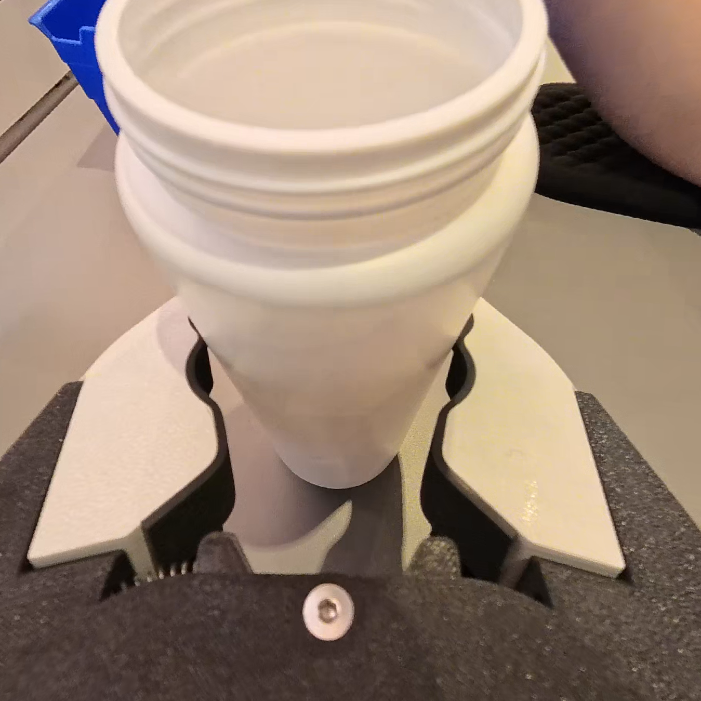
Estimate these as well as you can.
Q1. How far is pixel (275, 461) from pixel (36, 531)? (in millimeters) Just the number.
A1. 167

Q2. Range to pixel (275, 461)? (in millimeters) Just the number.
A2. 225

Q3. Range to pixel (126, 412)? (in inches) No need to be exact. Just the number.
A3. 3

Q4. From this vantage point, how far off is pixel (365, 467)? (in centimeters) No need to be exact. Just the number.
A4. 16

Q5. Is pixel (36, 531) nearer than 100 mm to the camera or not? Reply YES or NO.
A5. YES.

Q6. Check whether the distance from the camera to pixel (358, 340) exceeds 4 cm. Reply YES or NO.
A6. YES.

